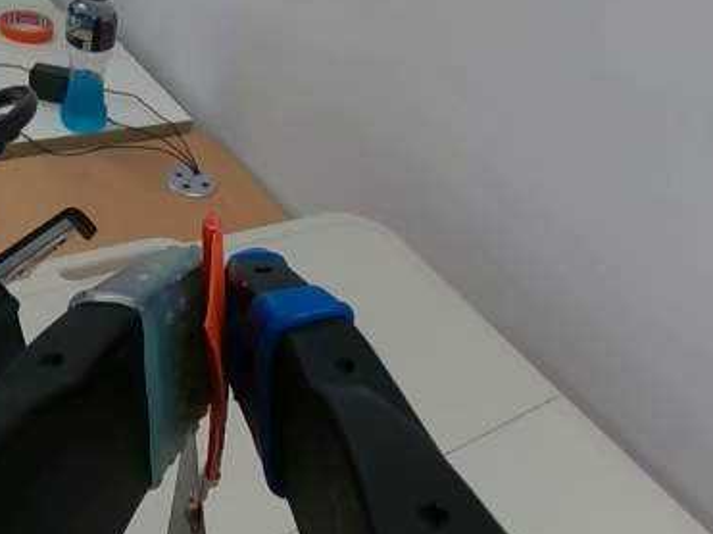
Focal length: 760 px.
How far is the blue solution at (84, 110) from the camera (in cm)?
113.4
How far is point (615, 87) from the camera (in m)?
0.660
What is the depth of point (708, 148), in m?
0.609
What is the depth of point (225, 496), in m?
0.483
